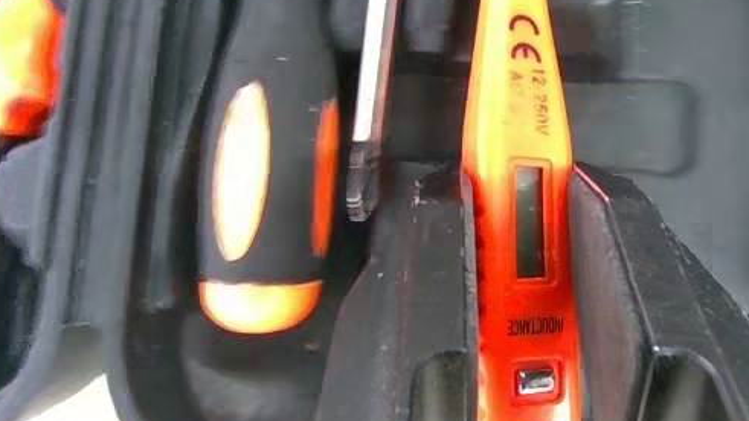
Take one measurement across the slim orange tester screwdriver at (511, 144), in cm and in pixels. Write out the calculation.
Physical size ≈ 1.7 cm
Edges: (463, 146), (571, 142)
Apparent size = √((571 - 463)² + (146 - 142)²) = 108 px
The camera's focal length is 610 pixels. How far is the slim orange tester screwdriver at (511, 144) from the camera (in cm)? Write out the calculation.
Depth = focal length · physical size / apparent size = 610 · 1.7 / 108 = 9.6 cm
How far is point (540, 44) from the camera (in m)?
0.100
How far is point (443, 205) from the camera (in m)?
0.082
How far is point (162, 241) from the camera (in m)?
0.110
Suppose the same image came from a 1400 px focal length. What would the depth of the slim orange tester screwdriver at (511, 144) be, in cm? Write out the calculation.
Depth = focal length · physical size / apparent size = 1400 · 1.7 / 108 = 22.0 cm
